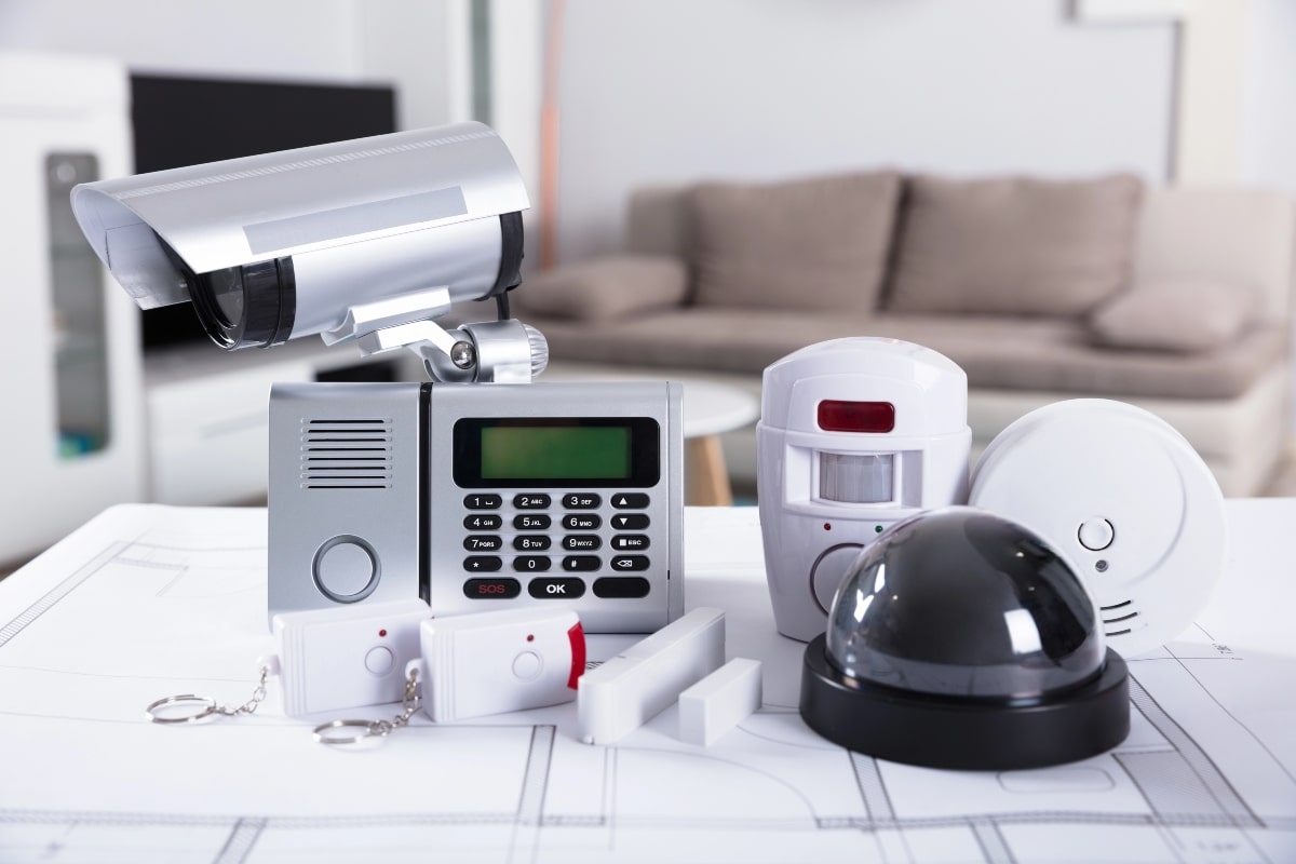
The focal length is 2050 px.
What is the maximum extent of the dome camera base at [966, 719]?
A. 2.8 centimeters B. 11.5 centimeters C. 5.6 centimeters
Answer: B.
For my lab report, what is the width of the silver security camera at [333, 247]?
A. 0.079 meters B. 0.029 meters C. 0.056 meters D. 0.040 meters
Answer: A.
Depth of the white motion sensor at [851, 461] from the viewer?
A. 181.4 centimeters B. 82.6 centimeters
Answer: B.
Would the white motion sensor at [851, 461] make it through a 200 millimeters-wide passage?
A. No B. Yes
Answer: B.
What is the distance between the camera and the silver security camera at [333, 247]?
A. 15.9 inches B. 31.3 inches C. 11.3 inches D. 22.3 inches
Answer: B.
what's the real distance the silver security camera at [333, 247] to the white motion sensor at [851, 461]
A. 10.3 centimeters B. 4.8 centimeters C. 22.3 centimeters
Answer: C.
